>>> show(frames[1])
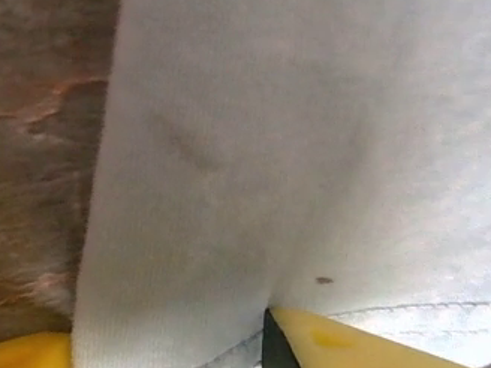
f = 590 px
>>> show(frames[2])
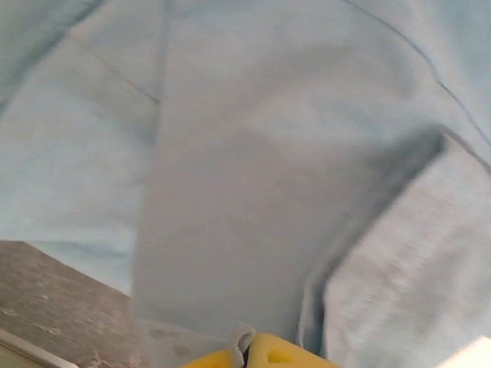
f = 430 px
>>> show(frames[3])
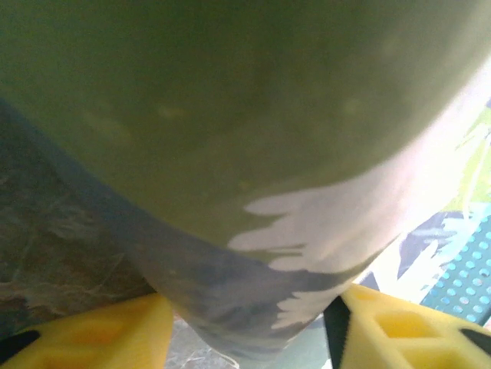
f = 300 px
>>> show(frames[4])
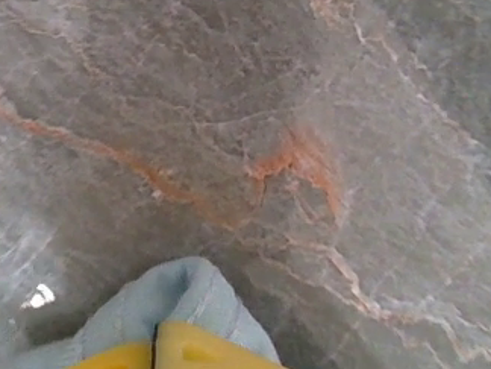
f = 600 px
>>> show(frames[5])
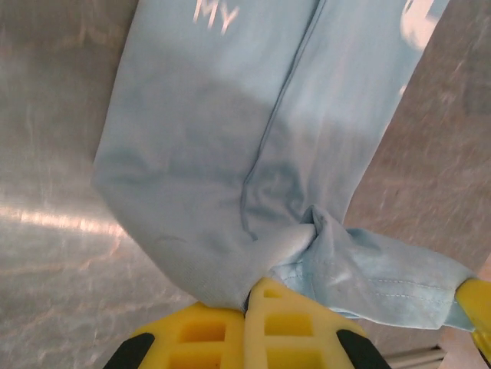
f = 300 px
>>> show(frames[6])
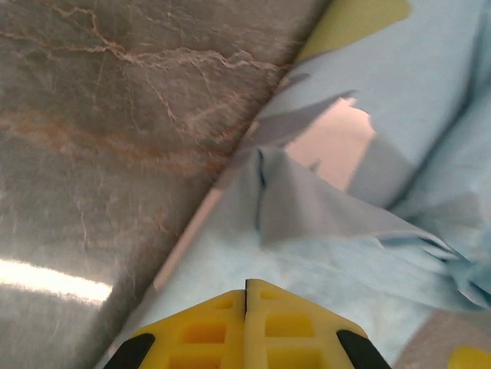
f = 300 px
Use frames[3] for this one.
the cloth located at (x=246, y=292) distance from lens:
6.6 cm.
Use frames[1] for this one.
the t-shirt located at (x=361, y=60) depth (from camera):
7.1 cm.
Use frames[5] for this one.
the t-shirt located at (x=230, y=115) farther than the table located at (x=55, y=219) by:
2.6 cm.
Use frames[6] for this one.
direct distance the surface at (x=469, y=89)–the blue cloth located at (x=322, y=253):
11.7 cm.
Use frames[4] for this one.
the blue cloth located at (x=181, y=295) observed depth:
10.4 cm.
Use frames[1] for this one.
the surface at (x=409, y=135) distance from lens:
8.3 cm.
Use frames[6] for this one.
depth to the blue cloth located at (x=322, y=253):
13.7 cm.
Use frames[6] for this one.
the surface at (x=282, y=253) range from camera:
13.1 cm.
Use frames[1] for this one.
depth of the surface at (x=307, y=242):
9.0 cm.
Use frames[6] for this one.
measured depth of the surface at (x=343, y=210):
11.6 cm.
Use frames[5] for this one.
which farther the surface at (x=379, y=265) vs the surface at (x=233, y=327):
The surface at (x=379, y=265).
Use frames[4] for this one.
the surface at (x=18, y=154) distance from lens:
9.8 cm.
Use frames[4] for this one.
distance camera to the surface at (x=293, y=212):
10.9 cm.
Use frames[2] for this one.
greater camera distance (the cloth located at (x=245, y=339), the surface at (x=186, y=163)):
The surface at (x=186, y=163).
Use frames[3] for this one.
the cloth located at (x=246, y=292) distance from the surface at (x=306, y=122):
4.0 cm.
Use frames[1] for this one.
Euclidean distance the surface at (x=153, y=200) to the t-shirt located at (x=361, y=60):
3.0 cm.
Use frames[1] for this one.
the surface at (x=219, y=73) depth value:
6.3 cm.
